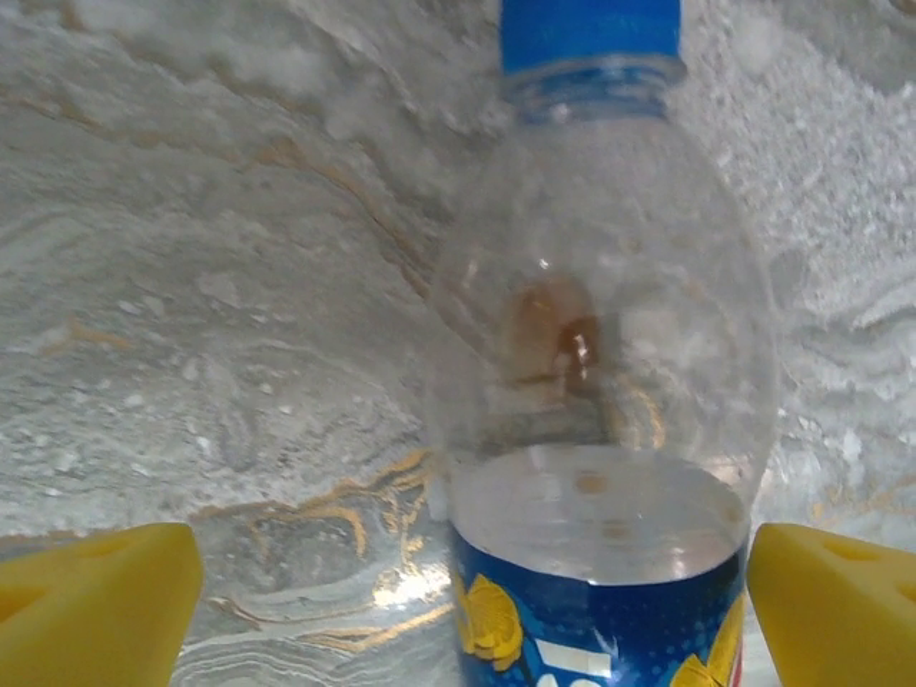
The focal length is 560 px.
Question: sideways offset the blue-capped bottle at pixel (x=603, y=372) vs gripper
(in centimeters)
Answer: Something like 3.3 cm right.

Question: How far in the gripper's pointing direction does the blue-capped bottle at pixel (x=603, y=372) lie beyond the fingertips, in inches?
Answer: I'd say 2.2 in.

